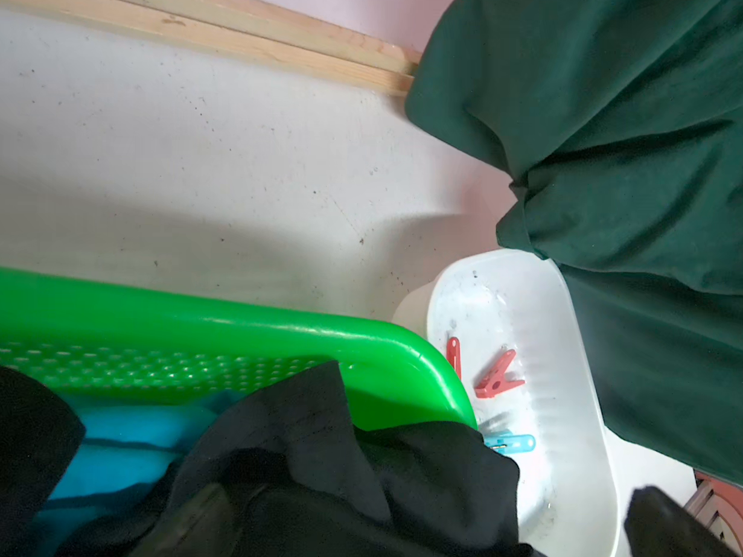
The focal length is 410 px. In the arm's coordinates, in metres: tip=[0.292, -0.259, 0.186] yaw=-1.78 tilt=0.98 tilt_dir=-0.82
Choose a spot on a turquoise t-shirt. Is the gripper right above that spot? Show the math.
Turquoise t-shirt: at (126, 449)
Spot straight below the gripper: (270, 464)
Offset right in the image ≈ -0.047 m
Offset up in the image ≈ 0.006 m
Image right, in the arm's axes = (cos(yaw), sin(yaw)) = (cos(-1.78), sin(-1.78)) = (-0.208, -0.978)
Image up, in the arm's axes = (-sin(yaw), cos(yaw)) = (0.978, -0.208)
Move = offset right × image right + offset up × image up = -0.047 × (-0.208, -0.978) + 0.006 × (0.978, -0.208) = (0.016, 0.045) m
New position = tip + move = (0.292, -0.259) + (0.016, 0.045) = (0.308, -0.214) m
Length of the move = √(0.016² + 0.045²) = 0.048 m
Lined up (within 0.02 m)? 0.048 ≥ 0.02, so no
